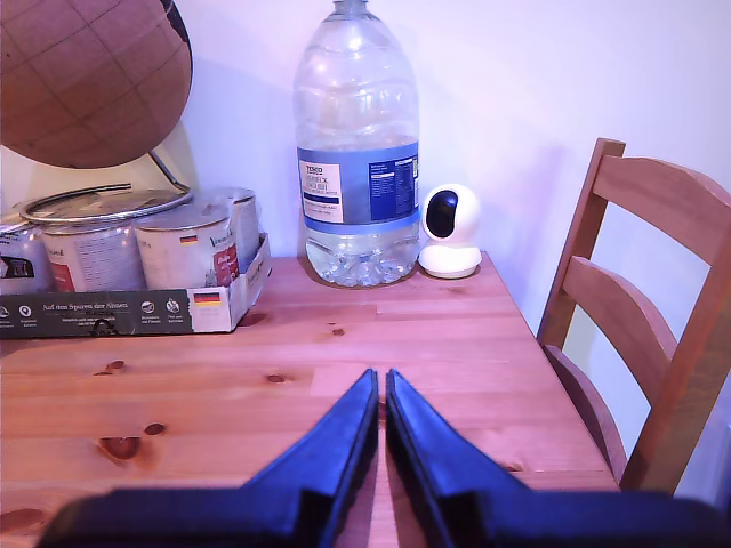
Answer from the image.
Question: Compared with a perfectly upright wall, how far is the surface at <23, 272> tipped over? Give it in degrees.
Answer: 8

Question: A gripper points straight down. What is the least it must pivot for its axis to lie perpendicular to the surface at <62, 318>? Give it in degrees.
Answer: 79

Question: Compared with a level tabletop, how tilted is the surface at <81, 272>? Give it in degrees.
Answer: 77

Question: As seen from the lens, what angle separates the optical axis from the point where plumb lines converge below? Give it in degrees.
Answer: 67

